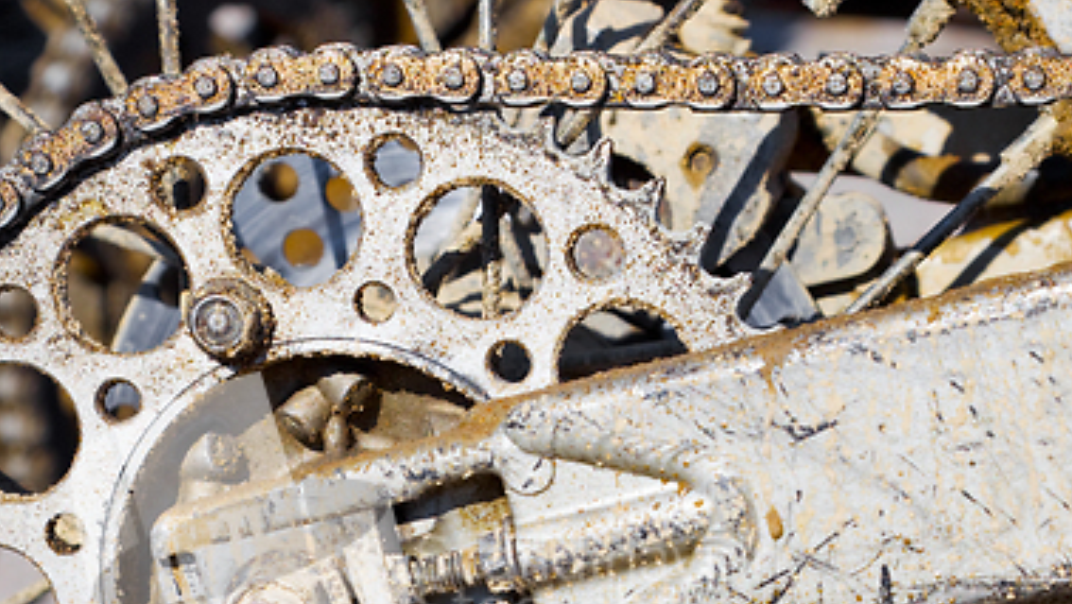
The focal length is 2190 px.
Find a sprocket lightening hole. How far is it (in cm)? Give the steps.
Position in the image: (475, 248)
Opposite edges: (429, 205), (528, 296)
Span in the image = √((528 - 429)² + (296 - 205)²) = 134 px
Physical span ≈ 3.7 cm
Depth = focal length · physical span / span in the image = 2190 · 3.7 / 134 = 60.5 cm
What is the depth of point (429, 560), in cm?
50.5
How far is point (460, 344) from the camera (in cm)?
52.0
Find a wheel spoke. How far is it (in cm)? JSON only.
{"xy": [852, 140], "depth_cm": 54.7}
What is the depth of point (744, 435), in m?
0.470
